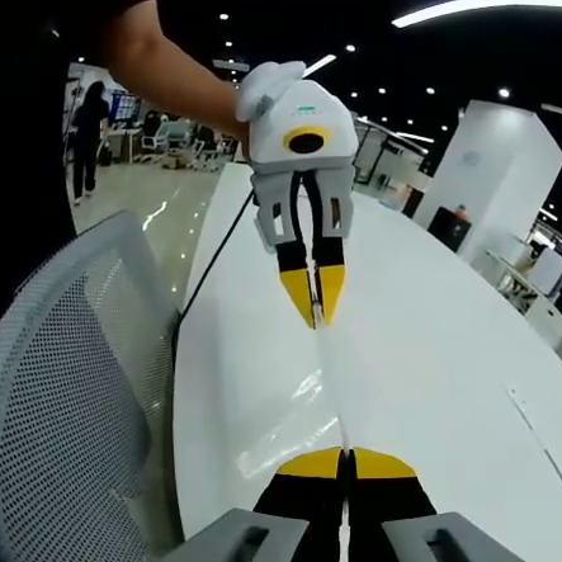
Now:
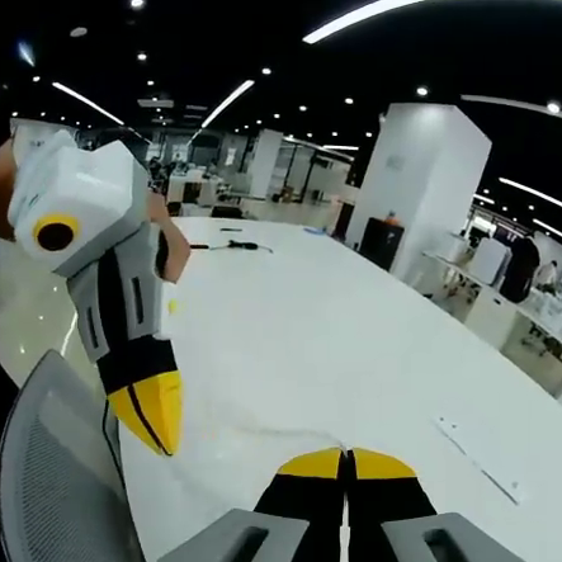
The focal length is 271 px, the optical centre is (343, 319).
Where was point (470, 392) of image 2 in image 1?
[533, 378]
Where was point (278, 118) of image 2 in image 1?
[355, 97]
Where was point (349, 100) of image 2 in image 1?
[430, 90]
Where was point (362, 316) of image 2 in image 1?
[440, 285]
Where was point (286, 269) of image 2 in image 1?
[367, 229]
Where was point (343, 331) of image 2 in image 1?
[424, 292]
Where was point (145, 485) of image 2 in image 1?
[205, 390]
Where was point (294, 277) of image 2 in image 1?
[376, 237]
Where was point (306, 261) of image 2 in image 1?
[384, 228]
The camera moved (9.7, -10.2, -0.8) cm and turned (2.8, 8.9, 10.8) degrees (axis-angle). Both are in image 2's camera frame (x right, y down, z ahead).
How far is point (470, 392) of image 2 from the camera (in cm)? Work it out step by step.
In image 1: (533, 378)
Lens distortion: too large to triangulate
Depth by eye ≈ 67.3 cm
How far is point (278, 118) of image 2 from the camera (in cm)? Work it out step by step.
In image 1: (355, 97)
Lens distortion: too large to triangulate
Depth by eye ≈ 482.9 cm
